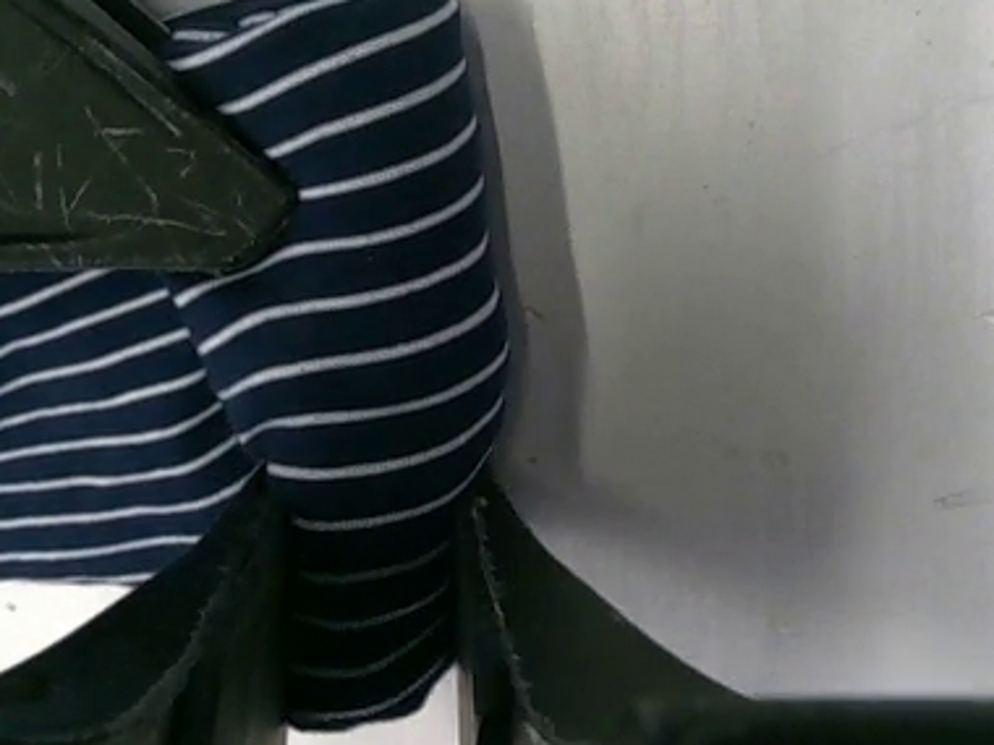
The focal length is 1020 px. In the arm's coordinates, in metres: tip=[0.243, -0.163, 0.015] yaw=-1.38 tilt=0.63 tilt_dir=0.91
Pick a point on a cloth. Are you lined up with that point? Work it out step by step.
Cloth: at (48, 427)
Going straight down, the gripper lands at: (412, 452)
Error right in the image ≈ -0.059 m
Error up in the image ≈ -0.003 m
Image right, in the arm's axes = (cos(yaw), sin(yaw)) = (cos(-1.38), sin(-1.38)) = (0.190, -0.982)
Image up, in the arm's axes = (-sin(yaw), cos(yaw)) = (0.982, 0.190)
Move = error right × image right + error up × image up = -0.059 × (0.190, -0.982) + (-0.003) × (0.982, 0.190) = (-0.014, 0.057) m
Goal = tip + move = (0.243, -0.163) + (-0.014, 0.057) = (0.229, -0.106) m
Length of the move = √((-0.014)² + 0.057²) = 0.059 m
Lined up (within 0.02 m)? 0.059 ≥ 0.02, so no
